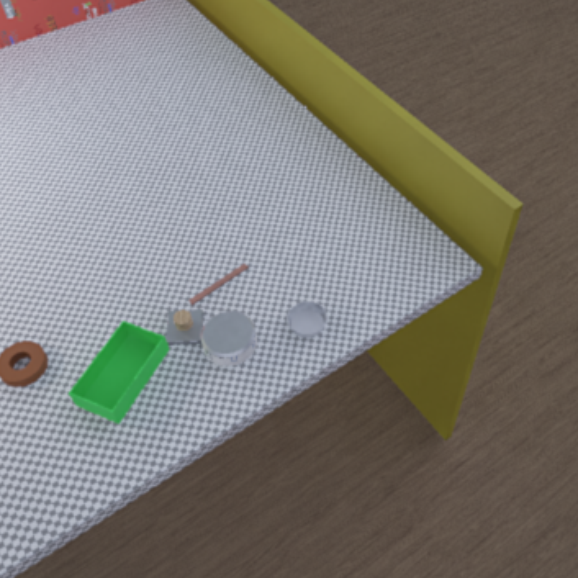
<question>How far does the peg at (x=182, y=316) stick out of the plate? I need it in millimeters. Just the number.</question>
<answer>20</answer>
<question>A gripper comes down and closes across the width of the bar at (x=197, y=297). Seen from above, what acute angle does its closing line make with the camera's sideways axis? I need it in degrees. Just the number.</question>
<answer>54</answer>
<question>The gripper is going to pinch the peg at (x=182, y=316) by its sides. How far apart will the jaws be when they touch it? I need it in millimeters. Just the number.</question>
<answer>28</answer>
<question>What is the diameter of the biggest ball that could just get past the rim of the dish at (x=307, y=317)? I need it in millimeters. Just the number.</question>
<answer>61</answer>
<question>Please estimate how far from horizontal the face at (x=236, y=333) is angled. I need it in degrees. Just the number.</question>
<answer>0</answer>
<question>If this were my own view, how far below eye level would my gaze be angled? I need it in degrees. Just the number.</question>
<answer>53</answer>
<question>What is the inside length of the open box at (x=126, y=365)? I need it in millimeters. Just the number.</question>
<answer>132</answer>
